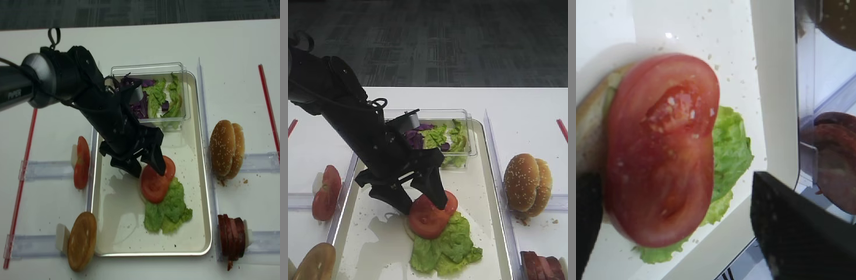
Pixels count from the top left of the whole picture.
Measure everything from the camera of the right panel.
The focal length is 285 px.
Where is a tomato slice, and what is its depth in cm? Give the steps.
Pixel: (663, 149)
Endpoints: (653, 247), (667, 54)
Size in the image = √((667 - 653)² + (247 - 54)²) = 194 px
Actual size ≈ 8.9 cm
Distance = focal length · actual size / size in the image = 285 · 8.9 / 194 = 13.1 cm
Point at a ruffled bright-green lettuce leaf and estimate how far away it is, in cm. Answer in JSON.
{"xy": [730, 149], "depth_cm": 16.8}
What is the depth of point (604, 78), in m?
0.130
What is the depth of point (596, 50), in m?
0.125
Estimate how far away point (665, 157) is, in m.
0.132
